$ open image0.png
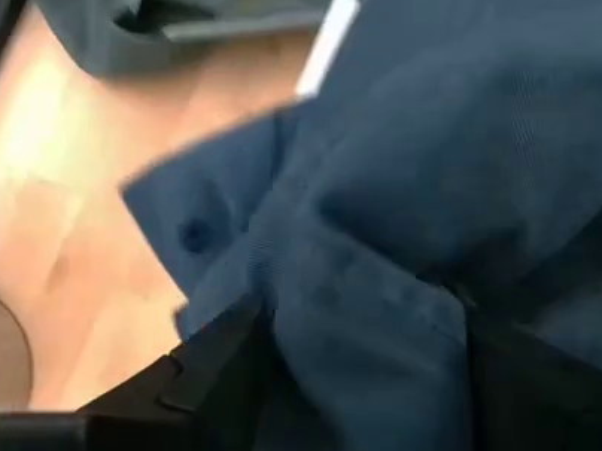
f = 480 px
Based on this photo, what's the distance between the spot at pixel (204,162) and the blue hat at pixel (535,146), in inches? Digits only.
3.1
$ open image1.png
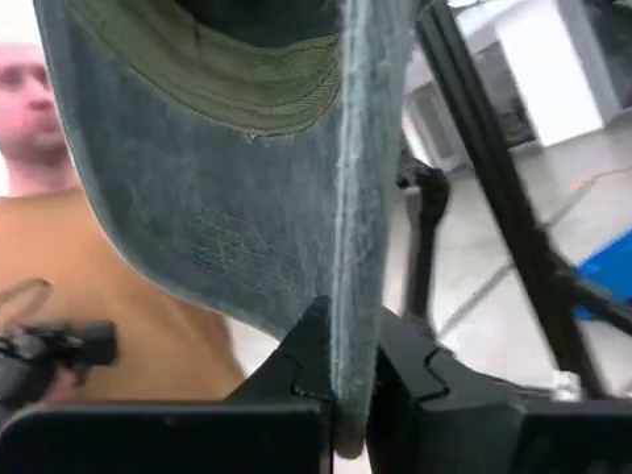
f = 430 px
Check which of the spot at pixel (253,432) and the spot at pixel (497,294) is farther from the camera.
spot at pixel (497,294)
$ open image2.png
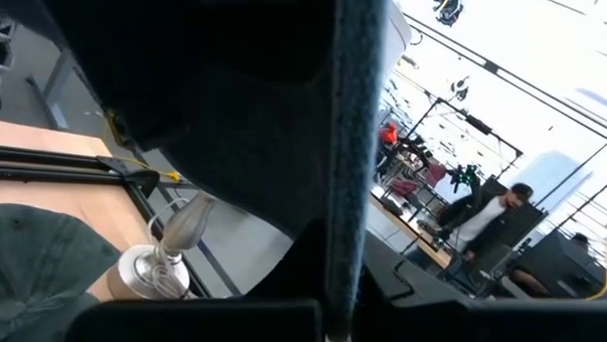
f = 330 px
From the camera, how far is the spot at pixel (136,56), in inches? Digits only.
5.6
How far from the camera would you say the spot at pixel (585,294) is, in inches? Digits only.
83.5
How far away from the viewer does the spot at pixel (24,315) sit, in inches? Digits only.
8.4
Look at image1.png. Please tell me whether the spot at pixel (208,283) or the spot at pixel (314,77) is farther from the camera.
spot at pixel (208,283)
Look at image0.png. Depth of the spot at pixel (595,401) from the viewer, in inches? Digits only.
2.4
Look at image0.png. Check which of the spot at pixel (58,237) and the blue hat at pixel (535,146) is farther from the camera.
spot at pixel (58,237)
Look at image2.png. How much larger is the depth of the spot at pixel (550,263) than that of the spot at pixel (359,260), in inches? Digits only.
85.5
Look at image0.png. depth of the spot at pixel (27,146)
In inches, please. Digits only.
14.3
